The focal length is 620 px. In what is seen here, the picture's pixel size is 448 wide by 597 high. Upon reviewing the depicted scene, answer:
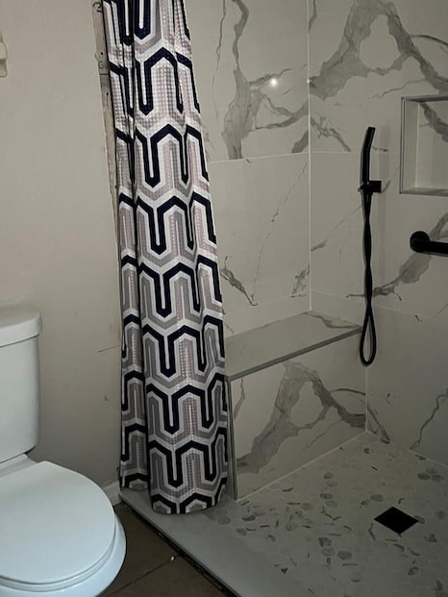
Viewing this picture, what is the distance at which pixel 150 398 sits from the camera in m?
2.13

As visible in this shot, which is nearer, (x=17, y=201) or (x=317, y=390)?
(x=17, y=201)

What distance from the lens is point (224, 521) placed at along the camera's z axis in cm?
217

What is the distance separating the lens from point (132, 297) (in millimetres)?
2135

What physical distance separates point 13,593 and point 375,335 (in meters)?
1.61

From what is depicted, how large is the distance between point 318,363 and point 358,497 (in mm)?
506

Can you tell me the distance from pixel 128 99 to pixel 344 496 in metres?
1.57

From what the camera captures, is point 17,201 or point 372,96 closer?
point 17,201

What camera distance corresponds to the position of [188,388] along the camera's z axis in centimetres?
208

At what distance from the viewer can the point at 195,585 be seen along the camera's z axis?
195cm

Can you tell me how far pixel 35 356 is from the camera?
1.87m

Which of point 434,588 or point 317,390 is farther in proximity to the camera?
point 317,390

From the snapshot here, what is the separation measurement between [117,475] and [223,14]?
5.67ft

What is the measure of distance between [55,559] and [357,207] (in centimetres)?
165

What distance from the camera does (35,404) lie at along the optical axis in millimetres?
1889

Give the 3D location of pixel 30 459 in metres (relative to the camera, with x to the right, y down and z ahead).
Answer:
(-0.60, 0.50, 1.97)

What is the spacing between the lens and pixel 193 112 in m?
1.93

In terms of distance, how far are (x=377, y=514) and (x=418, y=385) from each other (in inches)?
20.4

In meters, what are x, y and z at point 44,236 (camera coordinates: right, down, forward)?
(-0.57, -0.20, 1.99)

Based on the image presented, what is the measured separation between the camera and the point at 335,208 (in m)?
2.54

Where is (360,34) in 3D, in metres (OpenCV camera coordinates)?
(0.50, -0.97, 2.26)
